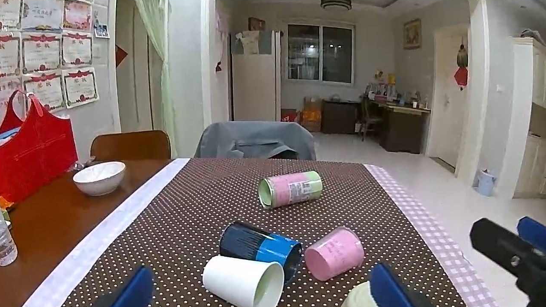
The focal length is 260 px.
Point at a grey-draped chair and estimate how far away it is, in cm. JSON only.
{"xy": [255, 141], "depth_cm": 114.1}
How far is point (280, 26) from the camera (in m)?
4.231
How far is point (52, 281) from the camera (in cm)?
33.0
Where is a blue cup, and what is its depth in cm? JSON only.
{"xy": [260, 249], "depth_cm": 35.4}
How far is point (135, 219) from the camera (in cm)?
53.7
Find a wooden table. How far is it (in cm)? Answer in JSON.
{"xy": [43, 222], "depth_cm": 50.5}
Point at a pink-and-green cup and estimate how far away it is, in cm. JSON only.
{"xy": [290, 187], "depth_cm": 56.3}
